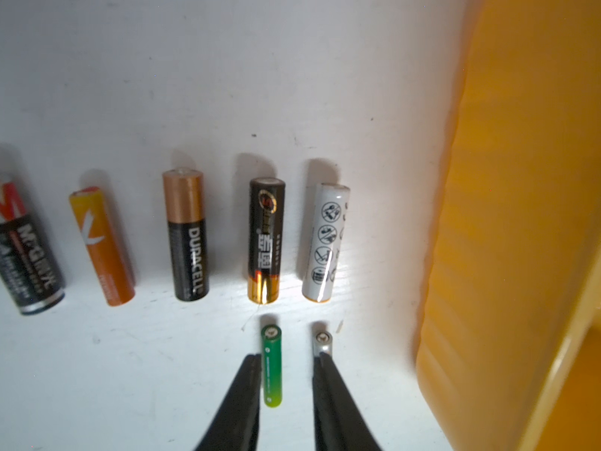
From the viewpoint of this photo, point 221,71 is 8.7 cm away.
The camera is separated from point 249,97 by 9.1 cm.
Measured from the camera, point 143,209 is 9.7 cm away.
From where the picture was taken, point 370,121 is about 10.3 cm away.
The camera sees point 297,189 at a depth of 10.7 cm.
The camera sees point 324,409 at a depth of 7.9 cm.
